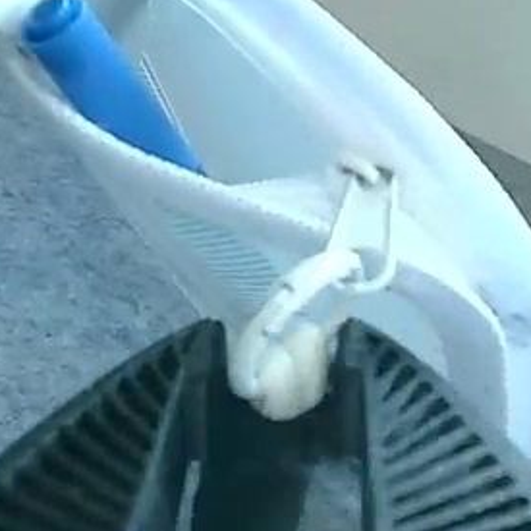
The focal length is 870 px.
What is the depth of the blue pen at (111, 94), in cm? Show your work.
Actual size ≈ 1.2 cm
Opposite edges: (83, 116), (139, 74)
Apparent size = √((139 − 83)² + (116 − 74)²) = 70 px
Depth = focal length × actual size ÷ apparent size = 870 × 1.2 ÷ 70 = 14.9 cm
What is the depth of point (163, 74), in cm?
17.6
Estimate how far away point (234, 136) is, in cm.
16.9
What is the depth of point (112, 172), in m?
0.149
